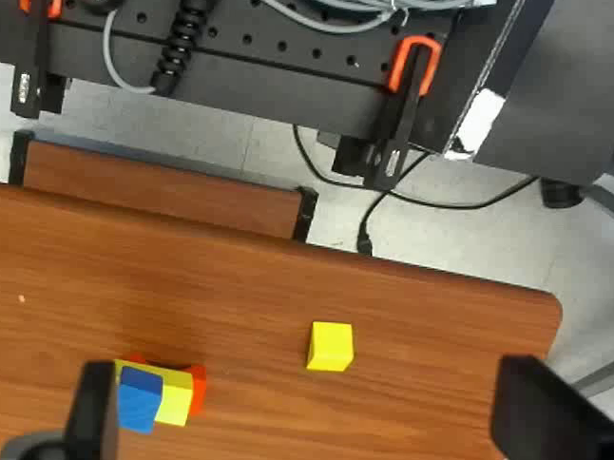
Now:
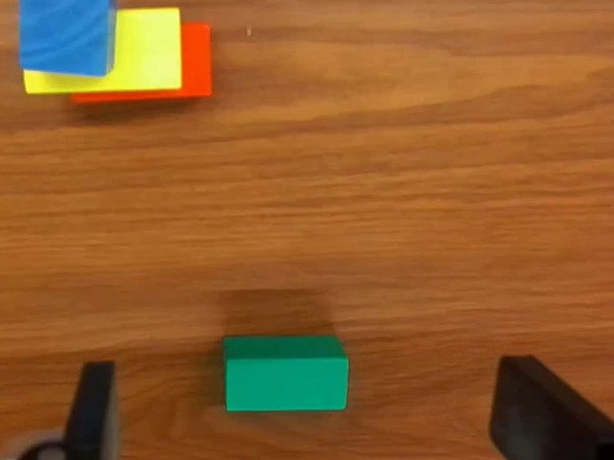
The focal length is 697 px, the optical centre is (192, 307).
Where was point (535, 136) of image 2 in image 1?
[372, 459]
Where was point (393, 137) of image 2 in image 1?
[294, 443]
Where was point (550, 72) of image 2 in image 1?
[386, 430]
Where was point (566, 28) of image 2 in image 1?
[397, 412]
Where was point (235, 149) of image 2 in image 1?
[203, 430]
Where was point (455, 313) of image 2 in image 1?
out of view
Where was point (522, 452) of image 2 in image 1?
on the gripper
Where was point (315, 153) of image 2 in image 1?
[248, 441]
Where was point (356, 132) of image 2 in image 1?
[274, 436]
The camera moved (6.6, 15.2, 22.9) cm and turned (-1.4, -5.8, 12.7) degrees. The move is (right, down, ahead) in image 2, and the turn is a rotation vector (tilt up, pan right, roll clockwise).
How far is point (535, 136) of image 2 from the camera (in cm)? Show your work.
In image 1: (372, 459)
Lens distortion: small
With the camera's turn undone = (372, 459) rotated by (1.4, 5.8, -12.7) degrees = (476, 394)
Disparity in y = 394 − 136 = 258 px
Pixels from centre = 394 − 307 = 87 px
Depth = (focal length × move down − pixels from centre × move ahead) ÷ disparity = (697 × 15.2 − 87 × 22.9) ÷ 258 = (10594.4 − 1992.3) ÷ 258 = 8602.1 ÷ 258 = 33.3 cm
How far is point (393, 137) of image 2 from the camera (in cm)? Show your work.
In image 1: (294, 443)
Lens distortion: small
With the camera's turn undone = (294, 443) rotated by (1.4, 5.8, -12.7) degrees = (393, 394)
Disparity in y = 394 − 137 = 257 px
Pixels from centre = 394 − 307 = 87 px
Depth = (focal length × move down − pixels from centre × move ahead) ÷ disparity = (697 × 15.2 − 87 × 22.9) ÷ 257 = (10594.4 − 1992.3) ÷ 257 = 8602.1 ÷ 257 = 33.5 cm
